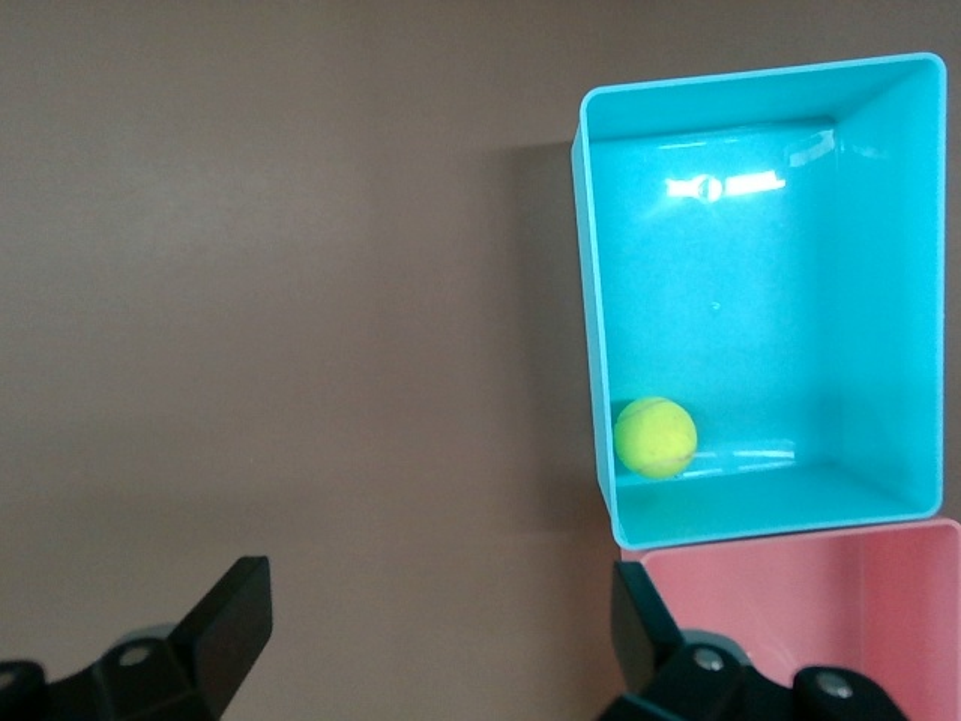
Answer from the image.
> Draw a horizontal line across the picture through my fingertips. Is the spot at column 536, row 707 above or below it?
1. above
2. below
2
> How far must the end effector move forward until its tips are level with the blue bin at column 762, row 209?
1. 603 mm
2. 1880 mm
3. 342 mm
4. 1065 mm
3
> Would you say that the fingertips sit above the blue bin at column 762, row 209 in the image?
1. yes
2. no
2
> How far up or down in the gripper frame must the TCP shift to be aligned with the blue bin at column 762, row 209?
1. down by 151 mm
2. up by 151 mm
2
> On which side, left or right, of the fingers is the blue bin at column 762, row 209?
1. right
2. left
1
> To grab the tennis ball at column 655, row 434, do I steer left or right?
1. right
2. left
1
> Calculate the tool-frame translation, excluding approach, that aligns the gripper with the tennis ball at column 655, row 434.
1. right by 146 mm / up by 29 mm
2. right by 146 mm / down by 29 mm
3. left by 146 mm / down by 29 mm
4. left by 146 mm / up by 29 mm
2
